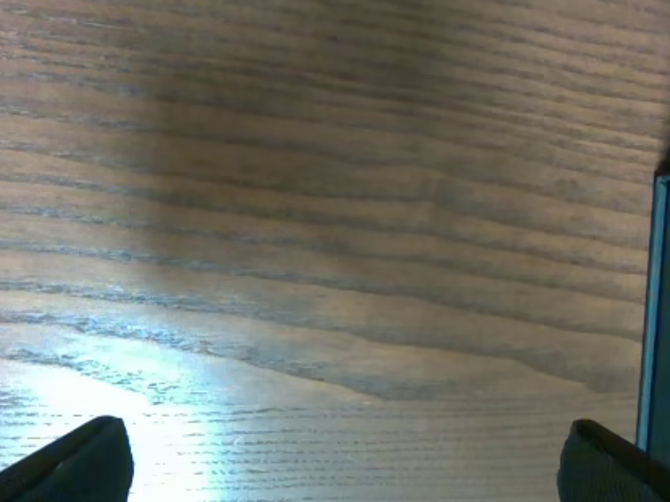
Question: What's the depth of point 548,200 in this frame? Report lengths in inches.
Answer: About 7.4 inches from the camera.

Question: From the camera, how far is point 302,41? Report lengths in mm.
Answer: 167 millimetres or so.

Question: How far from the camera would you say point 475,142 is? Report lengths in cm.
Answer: Somewhere near 18.1 centimetres.

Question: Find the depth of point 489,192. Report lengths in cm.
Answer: That's 18.4 centimetres.

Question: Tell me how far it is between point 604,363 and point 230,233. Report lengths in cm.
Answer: Around 15.0 centimetres.

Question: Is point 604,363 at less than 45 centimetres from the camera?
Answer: yes

